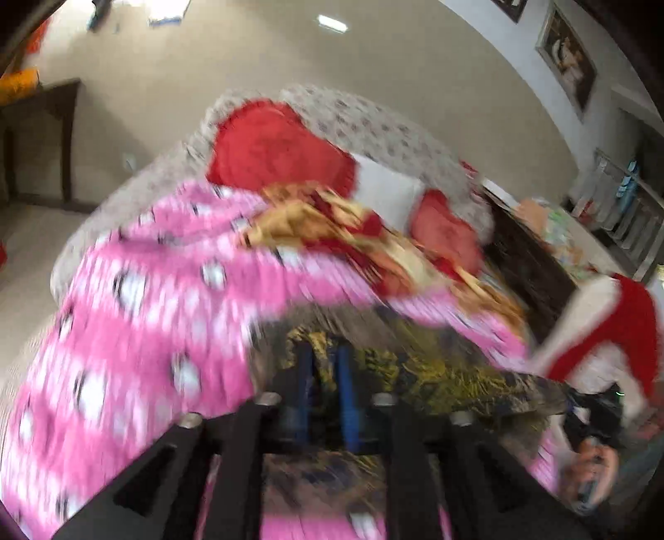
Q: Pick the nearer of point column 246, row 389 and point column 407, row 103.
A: Point column 246, row 389.
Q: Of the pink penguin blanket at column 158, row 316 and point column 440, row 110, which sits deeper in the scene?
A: Point column 440, row 110.
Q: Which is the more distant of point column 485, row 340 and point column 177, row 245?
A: Point column 485, row 340.
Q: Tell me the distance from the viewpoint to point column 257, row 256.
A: 349 mm.
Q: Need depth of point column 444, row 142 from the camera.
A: 1015 mm.
